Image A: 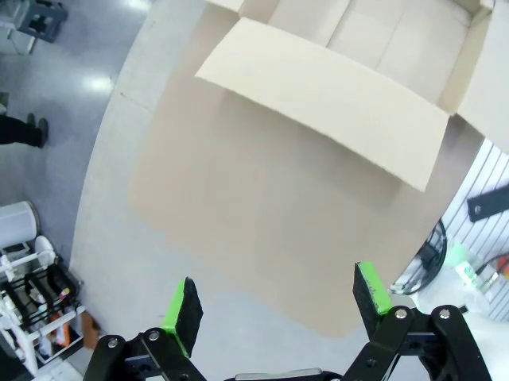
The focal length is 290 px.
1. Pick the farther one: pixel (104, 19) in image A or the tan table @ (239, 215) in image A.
Pixel (104, 19) in image A
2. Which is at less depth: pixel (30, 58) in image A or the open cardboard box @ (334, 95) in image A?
The open cardboard box @ (334, 95) in image A
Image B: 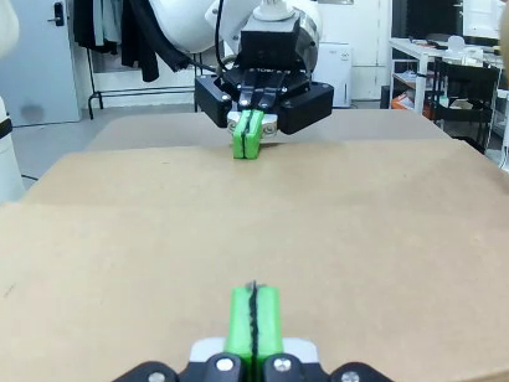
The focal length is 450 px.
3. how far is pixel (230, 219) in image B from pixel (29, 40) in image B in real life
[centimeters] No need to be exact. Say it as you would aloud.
Three hundred eighty-eight centimetres
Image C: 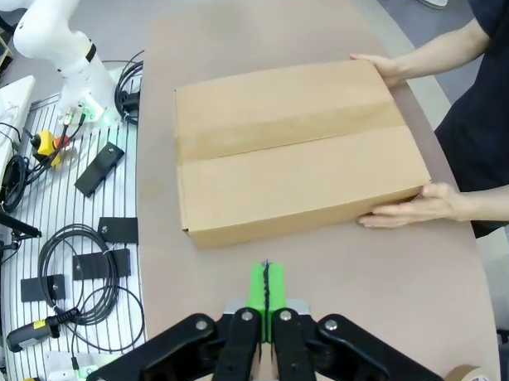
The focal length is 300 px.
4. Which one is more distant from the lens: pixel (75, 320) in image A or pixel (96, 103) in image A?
Pixel (75, 320) in image A
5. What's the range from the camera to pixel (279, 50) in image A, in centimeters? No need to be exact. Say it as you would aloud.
Thirty-seven centimetres
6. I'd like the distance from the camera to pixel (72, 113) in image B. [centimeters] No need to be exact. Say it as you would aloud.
Three hundred seventy centimetres
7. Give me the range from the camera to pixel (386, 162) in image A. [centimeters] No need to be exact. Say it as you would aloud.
Thirty-two centimetres
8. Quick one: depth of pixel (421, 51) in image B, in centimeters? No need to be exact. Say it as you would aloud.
Two hundred sixty-four centimetres
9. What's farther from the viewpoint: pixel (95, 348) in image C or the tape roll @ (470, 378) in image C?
Pixel (95, 348) in image C
